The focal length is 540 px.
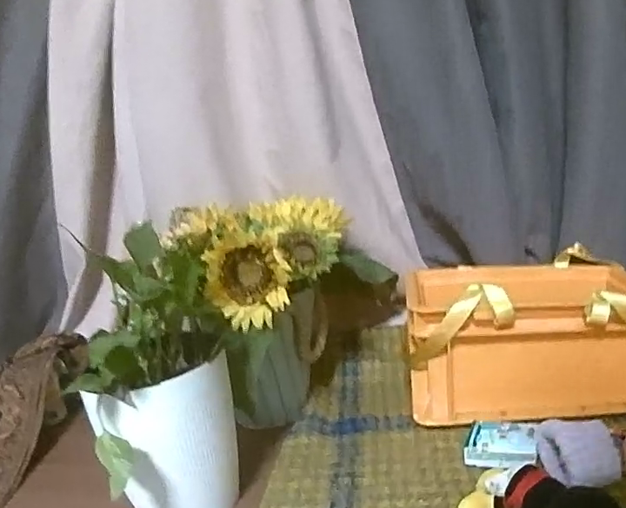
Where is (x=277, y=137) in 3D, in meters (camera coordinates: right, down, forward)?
(-0.051, -0.161, 0.723)

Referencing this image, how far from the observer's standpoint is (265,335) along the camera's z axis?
0.511m

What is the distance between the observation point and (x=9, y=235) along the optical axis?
782 millimetres

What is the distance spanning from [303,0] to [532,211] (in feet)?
1.408

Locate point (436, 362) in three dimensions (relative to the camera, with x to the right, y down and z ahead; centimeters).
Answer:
(12.9, 11.3, 54.1)

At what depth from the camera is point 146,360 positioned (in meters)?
0.419

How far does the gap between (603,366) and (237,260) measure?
1.327 feet

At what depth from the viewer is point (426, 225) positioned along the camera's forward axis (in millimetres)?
781

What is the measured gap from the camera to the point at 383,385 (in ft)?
2.228

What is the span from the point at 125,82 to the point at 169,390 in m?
0.493

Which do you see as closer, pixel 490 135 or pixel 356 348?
pixel 490 135

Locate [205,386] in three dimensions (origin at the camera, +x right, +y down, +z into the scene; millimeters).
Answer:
(-91, 105, 427)

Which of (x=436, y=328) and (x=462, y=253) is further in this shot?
(x=462, y=253)

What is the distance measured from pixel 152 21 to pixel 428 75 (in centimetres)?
38.2

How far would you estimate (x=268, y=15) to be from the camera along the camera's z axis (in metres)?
0.685

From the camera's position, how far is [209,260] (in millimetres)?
521

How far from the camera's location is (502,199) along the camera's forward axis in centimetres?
67.9

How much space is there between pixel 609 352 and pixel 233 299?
40.1 centimetres

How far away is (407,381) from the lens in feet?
2.240

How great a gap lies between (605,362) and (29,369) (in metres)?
0.765

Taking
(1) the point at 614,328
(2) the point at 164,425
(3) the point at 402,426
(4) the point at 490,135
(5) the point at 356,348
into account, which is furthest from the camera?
(5) the point at 356,348

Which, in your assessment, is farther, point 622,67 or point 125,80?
point 125,80

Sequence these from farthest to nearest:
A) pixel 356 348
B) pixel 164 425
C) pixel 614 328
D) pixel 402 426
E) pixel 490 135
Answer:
1. pixel 356 348
2. pixel 490 135
3. pixel 402 426
4. pixel 614 328
5. pixel 164 425
